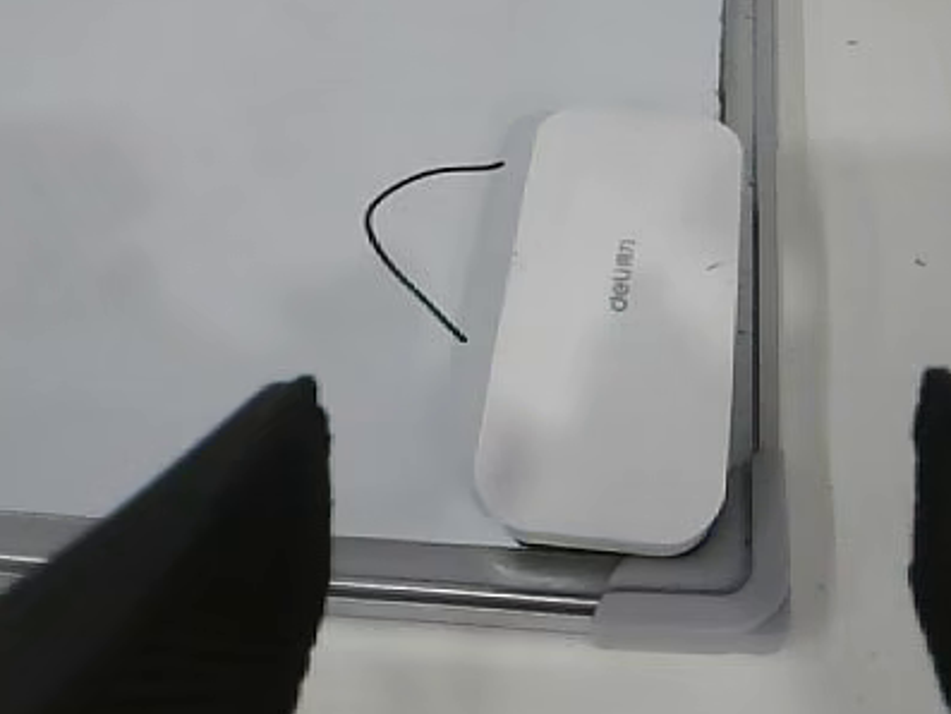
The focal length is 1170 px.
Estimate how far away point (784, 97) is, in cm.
39.5
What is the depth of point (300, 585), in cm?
10.7
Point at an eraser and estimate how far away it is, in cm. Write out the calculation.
Position in the image: (612, 358)
Endpoints: (499, 320), (733, 342)
Span in the image = √((733 - 499)² + (342 - 320)²) = 235 px
True span ≈ 6.0 cm
Distance = focal length · true span / span in the image = 1170 · 6.0 / 235 = 29.9 cm
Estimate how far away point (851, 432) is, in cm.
32.8
